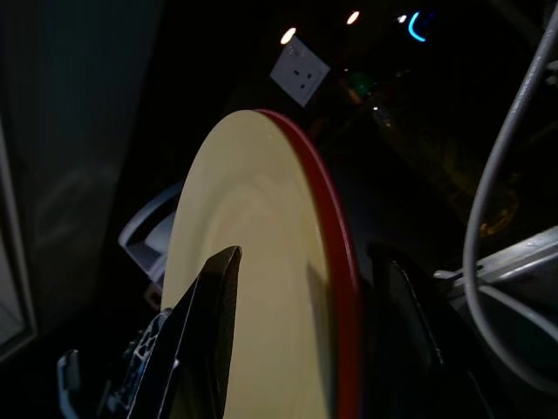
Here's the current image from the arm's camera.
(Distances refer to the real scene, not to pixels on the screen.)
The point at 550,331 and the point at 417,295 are 40.3 centimetres apart.
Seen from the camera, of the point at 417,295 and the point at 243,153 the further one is the point at 243,153.
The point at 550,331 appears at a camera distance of 36.8 centimetres.
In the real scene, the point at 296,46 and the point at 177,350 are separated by 57.0 centimetres, point to point.
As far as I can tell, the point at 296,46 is 56.5 centimetres from the camera.
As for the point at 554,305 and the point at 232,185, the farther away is the point at 554,305.
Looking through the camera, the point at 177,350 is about 6.8 centimetres away.
